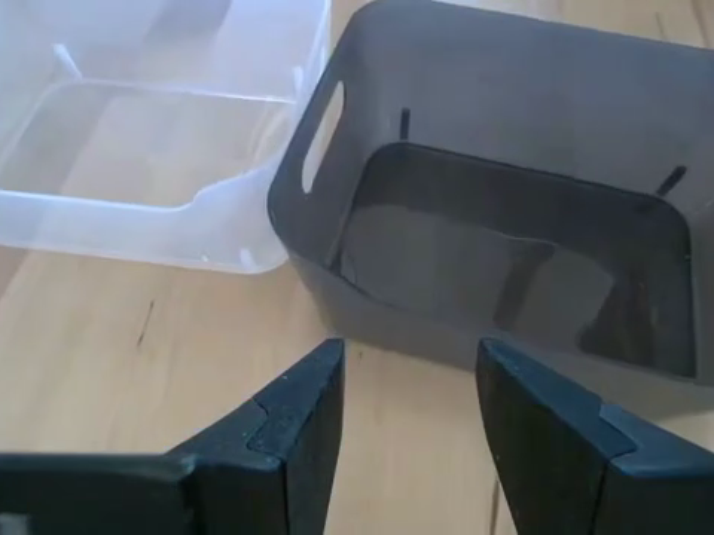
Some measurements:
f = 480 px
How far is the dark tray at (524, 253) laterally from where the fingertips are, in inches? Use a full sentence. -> Seen from the wrist camera, the dark tray at (524, 253) is offset from the fingertips by 2.9 in right.
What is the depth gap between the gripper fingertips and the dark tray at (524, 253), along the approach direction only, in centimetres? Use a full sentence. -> Moving straight along its axis, the tool tip reaches the level of the dark tray at (524, 253) after 14.4 cm.
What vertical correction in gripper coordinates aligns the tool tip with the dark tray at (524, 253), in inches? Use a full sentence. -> The up/down offset of the dark tray at (524, 253) from the tool axis, in gripper coordinates, is 0.8 in down.
